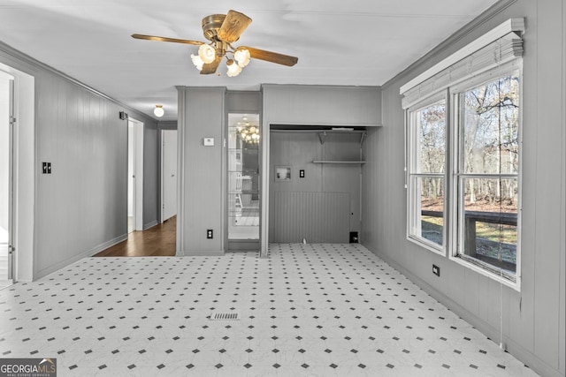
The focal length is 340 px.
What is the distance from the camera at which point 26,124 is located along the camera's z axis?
4090mm

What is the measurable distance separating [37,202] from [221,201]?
94.0 inches

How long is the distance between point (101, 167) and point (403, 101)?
16.1ft

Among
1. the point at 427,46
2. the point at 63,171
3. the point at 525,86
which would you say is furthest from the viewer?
the point at 63,171

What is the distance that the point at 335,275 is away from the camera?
4.37 m

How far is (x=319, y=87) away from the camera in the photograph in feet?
17.0

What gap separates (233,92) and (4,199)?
5338mm

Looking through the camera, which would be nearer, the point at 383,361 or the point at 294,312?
the point at 383,361

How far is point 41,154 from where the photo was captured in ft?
13.9

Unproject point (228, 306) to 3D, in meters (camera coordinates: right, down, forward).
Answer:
(-0.54, 1.17, 3.36)

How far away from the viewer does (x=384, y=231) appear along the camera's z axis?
5137 mm

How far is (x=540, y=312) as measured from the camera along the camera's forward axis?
2.23 m

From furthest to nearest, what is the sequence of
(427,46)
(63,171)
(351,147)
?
(351,147) → (63,171) → (427,46)

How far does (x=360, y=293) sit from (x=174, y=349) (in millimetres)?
2051

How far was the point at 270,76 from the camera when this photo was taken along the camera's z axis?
469cm

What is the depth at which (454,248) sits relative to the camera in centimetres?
331

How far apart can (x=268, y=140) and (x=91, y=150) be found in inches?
113

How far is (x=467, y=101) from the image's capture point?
3.18 meters

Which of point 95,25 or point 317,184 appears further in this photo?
point 317,184

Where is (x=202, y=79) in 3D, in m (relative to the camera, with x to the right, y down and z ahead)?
(-1.17, -1.58, 4.90)

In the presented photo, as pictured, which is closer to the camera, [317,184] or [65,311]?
[65,311]

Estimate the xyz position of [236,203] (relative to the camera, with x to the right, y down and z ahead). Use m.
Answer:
(-0.78, 0.25, 5.71)

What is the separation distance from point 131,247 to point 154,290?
8.24ft
